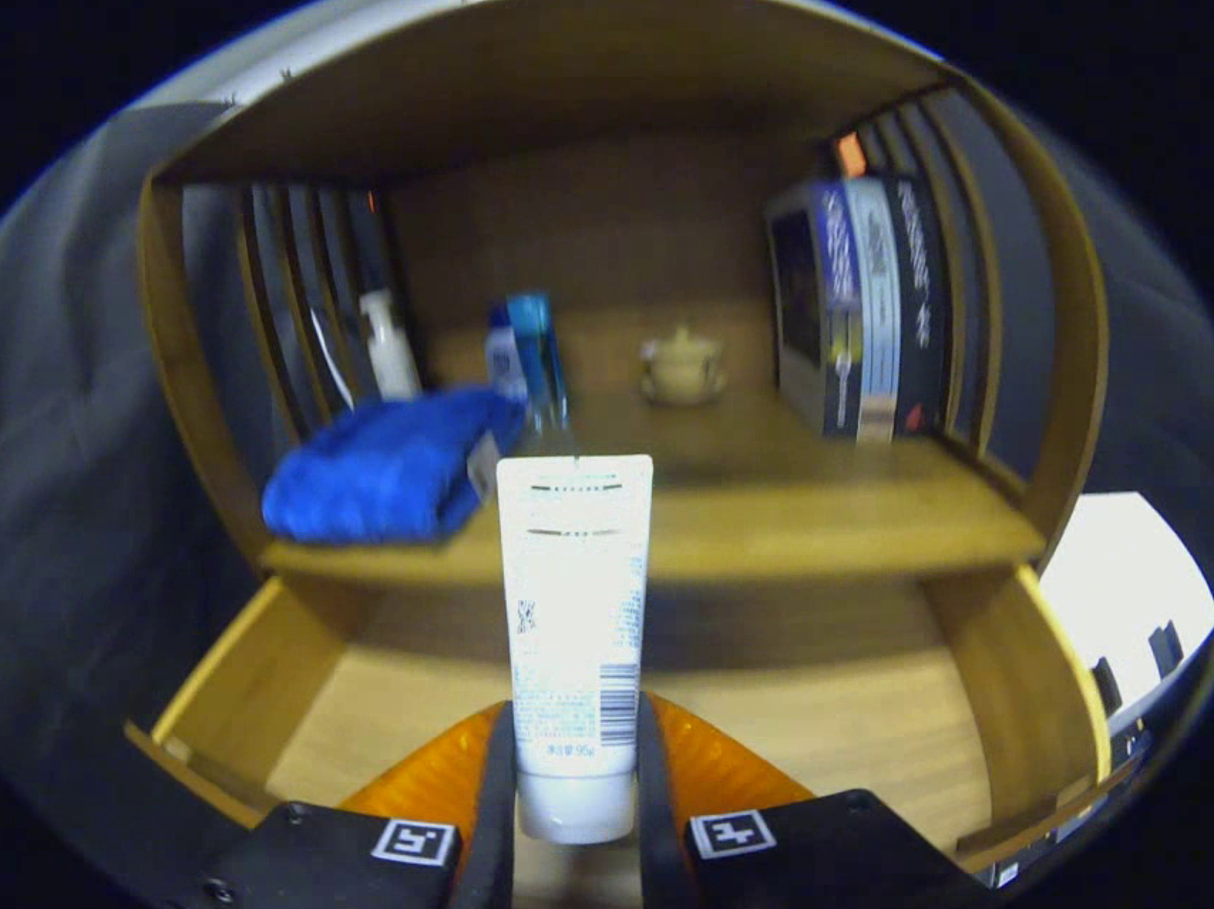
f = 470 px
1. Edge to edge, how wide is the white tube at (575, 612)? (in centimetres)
roughly 3.4 centimetres
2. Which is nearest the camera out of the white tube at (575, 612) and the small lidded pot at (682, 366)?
the white tube
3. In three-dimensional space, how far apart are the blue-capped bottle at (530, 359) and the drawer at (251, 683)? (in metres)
roughly 0.422 metres
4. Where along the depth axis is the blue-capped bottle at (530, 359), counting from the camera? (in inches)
roughly 17.6 inches
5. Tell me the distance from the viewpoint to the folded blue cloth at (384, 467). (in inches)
roughly 12.1 inches
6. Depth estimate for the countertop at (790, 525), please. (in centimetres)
roughly 28.2 centimetres
